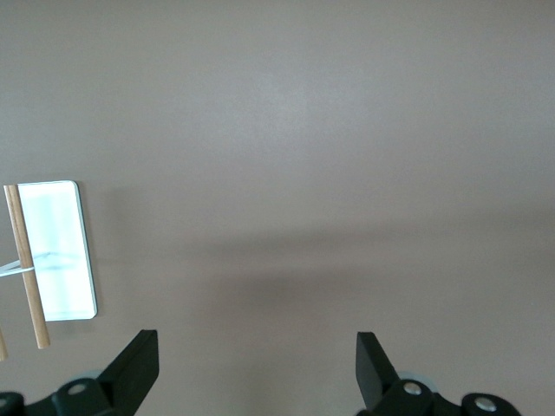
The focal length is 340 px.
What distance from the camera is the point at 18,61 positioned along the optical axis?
52.1 centimetres

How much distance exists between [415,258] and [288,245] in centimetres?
21.0

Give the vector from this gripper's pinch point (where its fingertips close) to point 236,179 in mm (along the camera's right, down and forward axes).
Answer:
(-60, -113, 375)

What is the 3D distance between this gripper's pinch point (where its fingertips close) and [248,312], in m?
0.43

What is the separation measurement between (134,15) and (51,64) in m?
0.15

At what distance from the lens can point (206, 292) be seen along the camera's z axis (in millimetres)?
571

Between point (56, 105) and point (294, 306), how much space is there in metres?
0.50

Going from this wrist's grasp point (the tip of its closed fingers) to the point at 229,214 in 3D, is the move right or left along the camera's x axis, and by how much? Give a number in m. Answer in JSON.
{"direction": "left", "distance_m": 0.072}

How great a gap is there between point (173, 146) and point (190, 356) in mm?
366

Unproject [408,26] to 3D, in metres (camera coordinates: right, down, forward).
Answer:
(0.191, -0.275, 0.494)

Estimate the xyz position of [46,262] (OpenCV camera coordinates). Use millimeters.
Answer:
(-397, 86, 566)

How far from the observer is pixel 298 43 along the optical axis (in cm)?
50.3

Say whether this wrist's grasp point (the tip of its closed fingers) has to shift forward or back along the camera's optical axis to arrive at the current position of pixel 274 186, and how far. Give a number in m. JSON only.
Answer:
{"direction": "forward", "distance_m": 0.375}

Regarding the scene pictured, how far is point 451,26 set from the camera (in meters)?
0.49

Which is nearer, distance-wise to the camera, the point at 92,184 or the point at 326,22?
the point at 326,22

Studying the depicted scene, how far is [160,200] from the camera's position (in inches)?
21.59

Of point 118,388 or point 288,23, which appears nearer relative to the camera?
point 118,388

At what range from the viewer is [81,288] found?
0.57 m

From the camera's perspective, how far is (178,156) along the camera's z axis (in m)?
0.54

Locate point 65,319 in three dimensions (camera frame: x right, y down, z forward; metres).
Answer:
(-0.376, 0.188, 0.582)

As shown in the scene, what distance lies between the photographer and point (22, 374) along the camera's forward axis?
1.993 feet

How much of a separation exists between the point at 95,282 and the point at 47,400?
532 mm

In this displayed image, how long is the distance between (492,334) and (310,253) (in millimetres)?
343

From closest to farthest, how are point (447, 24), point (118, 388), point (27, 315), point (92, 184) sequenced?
1. point (118, 388)
2. point (447, 24)
3. point (92, 184)
4. point (27, 315)

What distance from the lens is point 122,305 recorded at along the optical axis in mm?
580

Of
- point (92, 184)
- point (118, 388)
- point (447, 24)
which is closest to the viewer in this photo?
point (118, 388)

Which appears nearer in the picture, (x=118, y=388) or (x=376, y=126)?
(x=118, y=388)
